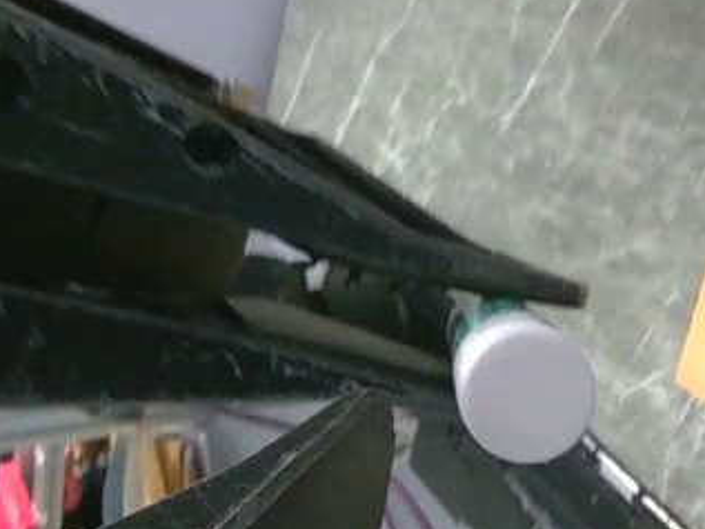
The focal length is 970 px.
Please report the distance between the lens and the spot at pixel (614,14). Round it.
49 cm

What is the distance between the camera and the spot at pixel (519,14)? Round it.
56 cm

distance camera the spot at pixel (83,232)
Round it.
17 cm

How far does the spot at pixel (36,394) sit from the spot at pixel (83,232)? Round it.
3 cm

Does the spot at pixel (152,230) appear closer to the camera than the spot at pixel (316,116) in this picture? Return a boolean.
true

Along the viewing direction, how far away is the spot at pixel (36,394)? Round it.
17 cm

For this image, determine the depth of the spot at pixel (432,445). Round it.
65 cm

